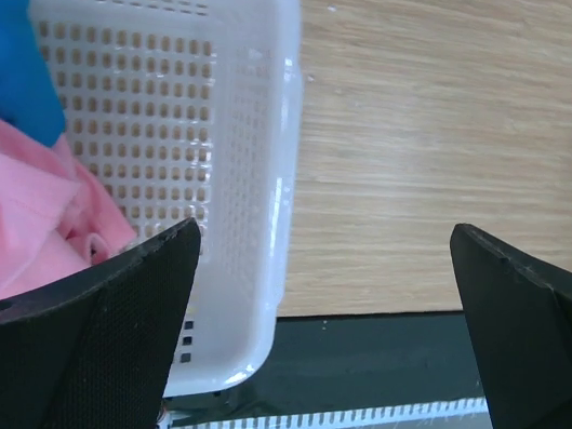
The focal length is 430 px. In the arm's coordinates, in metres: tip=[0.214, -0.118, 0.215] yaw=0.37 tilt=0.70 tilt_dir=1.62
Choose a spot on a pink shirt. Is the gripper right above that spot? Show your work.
Pink shirt: at (35, 212)
Going straight down, the gripper lands at: (284, 176)
Gap right in the picture ≈ -0.115 m
Gap up in the picture ≈ -0.005 m
Picture right, in the arm's axes = (cos(yaw), sin(yaw)) = (cos(0.37), sin(0.37)) = (0.932, 0.362)
Picture up, in the arm's axes = (-sin(yaw), cos(yaw)) = (-0.362, 0.932)
Move = gap right × picture right + gap up × picture up = -0.115 × (0.932, 0.362) + (-0.005) × (-0.362, 0.932) = (-0.105, -0.046) m
New position = tip + move = (0.214, -0.118) + (-0.105, -0.046) = (0.109, -0.164) m
Length of the move = √((-0.105)² + (-0.046)²) = 0.115 m
Lined up (within 0.02 m)? 0.115 ≥ 0.02, so no
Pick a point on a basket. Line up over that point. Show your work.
Basket: at (256, 114)
Going straight down, the gripper lands at: (284, 176)
Gap right in the picture ≈ -0.013 m
Gap up in the picture ≈ 0.034 m
Picture right, in the arm's axes = (cos(yaw), sin(yaw)) = (cos(0.37), sin(0.37)) = (0.932, 0.362)
Picture up, in the arm's axes = (-sin(yaw), cos(yaw)) = (-0.362, 0.932)
Move = gap right × picture right + gap up × picture up = -0.013 × (0.932, 0.362) + 0.034 × (-0.362, 0.932) = (-0.024, 0.027) m
New position = tip + move = (0.214, -0.118) + (-0.024, 0.027) = (0.190, -0.091) m
Length of the move = √((-0.024)² + 0.027²) = 0.036 m
Already lined up (within 0.02 m)? 0.036 ≥ 0.02, so no
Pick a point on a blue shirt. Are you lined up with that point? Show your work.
Blue shirt: at (11, 49)
Going straight down, the gripper lands at: (284, 176)
Gap right in the picture ≈ -0.137 m
Gap up in the picture ≈ 0.068 m
Picture right, in the arm's axes = (cos(yaw), sin(yaw)) = (cos(0.37), sin(0.37)) = (0.932, 0.362)
Picture up, in the arm's axes = (-sin(yaw), cos(yaw)) = (-0.362, 0.932)
Move = gap right × picture right + gap up × picture up = -0.137 × (0.932, 0.362) + 0.068 × (-0.362, 0.932) = (-0.152, 0.014) m
New position = tip + move = (0.214, -0.118) + (-0.152, 0.014) = (0.062, -0.104) m
Length of the move = √((-0.152)² + 0.014²) = 0.153 m
Lined up (within 0.02 m)? 0.153 ≥ 0.02, so no
